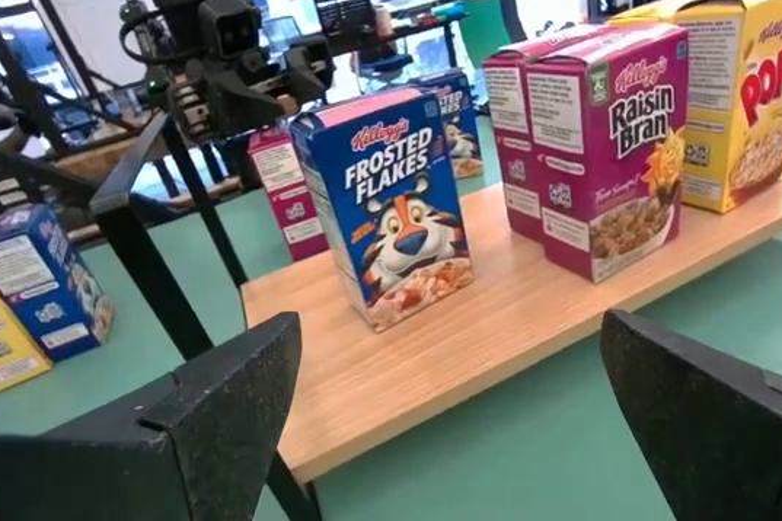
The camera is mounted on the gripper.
the pink Raisin Bran box @ (x=606, y=85) lateral side vs the fingertips	right
the yellow box @ (x=749, y=31) lateral side vs the fingertips	right
gripper advance to level with the pink Raisin Bran box @ (x=606, y=85) (inches)	5.3
gripper advance needed to reach the yellow box @ (x=749, y=31) (inches)	6.8
